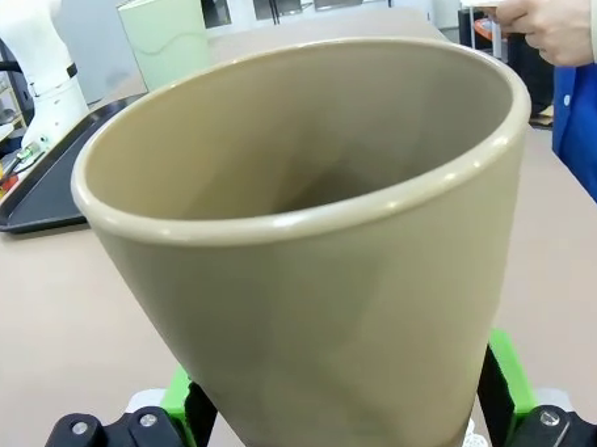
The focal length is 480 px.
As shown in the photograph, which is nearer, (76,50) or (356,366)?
(356,366)

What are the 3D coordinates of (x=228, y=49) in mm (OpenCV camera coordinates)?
(-138, -332, 866)

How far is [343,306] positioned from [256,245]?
0.015 metres

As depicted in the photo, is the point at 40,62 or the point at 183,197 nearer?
the point at 183,197

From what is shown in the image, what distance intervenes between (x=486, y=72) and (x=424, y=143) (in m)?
0.028

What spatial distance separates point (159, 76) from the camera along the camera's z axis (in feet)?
1.498

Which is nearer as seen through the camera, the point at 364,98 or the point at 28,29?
the point at 364,98

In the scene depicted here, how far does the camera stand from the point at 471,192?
0.060m

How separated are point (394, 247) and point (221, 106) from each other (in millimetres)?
70

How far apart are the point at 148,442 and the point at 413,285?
6.7 cm

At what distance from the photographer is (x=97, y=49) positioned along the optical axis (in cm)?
396.8

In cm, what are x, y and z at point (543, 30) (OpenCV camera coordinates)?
(21.0, -16.8, 35.1)

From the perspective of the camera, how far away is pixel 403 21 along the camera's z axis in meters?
0.825

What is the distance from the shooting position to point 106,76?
412.8cm

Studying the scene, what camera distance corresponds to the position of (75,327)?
0.291 meters

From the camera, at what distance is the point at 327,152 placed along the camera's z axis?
0.125 meters

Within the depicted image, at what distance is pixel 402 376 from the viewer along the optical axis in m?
0.077
